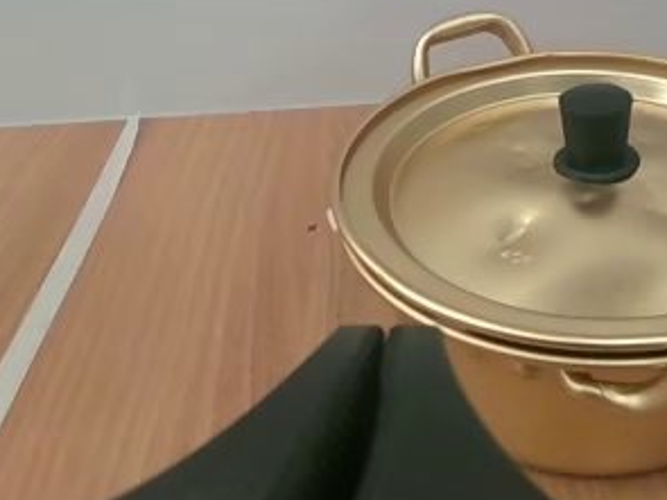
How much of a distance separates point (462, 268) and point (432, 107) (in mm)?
91

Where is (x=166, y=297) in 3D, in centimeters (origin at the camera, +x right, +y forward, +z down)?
(-6.6, 37.8, 1.8)

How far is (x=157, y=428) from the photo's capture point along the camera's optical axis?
32.0 centimetres

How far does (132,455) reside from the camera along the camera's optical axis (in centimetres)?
31.2

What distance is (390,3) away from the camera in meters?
0.458

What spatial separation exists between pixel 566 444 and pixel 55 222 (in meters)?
0.269

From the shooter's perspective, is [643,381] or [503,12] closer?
[643,381]

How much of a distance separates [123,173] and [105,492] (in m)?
0.201

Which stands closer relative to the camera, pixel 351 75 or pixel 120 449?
pixel 120 449

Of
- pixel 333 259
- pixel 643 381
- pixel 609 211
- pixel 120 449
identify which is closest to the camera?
pixel 643 381

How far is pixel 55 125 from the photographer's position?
513mm

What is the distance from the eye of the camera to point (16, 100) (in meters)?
0.509

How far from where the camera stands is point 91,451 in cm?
31.6

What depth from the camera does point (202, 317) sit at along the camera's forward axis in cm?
36.4

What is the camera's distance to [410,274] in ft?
0.829

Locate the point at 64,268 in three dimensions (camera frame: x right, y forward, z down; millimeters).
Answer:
(-113, 403, 6)

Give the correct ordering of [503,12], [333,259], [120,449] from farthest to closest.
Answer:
[503,12] → [333,259] → [120,449]

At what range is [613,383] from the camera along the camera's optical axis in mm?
227

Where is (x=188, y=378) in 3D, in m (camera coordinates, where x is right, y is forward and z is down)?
(-0.050, 0.338, 0.045)

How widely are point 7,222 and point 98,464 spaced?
16.8cm

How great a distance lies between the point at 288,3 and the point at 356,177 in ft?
0.648

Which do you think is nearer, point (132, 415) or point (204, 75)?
point (132, 415)

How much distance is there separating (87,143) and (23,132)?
0.043m
